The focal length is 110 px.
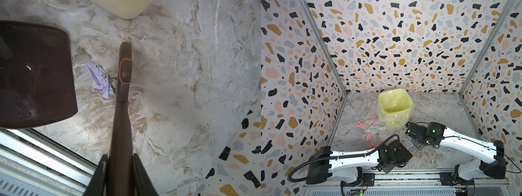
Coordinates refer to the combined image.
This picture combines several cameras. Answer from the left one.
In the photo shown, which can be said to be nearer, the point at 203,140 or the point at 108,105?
the point at 108,105

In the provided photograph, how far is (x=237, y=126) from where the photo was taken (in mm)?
462

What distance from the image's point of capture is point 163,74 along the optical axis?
1.021ft

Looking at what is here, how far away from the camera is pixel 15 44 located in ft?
0.530

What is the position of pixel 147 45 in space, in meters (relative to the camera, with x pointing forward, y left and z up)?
(0.282, -0.042, 0.123)

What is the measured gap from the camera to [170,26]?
0.975 feet

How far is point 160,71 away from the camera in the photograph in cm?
30.6

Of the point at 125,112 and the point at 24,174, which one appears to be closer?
the point at 125,112

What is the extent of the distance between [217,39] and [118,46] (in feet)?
1.033

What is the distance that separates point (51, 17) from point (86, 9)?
72mm

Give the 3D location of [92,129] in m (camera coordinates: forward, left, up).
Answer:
(0.262, 0.094, -0.073)

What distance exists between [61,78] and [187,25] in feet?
1.135

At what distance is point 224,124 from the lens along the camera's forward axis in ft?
1.419

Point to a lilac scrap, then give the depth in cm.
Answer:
[99, 77], 24.7 cm

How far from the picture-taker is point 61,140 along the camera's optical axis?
0.240 metres

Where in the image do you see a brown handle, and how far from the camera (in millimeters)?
(124, 101), 153 millimeters

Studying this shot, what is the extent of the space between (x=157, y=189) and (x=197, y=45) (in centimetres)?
43.1

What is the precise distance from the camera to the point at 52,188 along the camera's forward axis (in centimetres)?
24.6

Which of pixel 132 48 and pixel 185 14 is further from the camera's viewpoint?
pixel 185 14
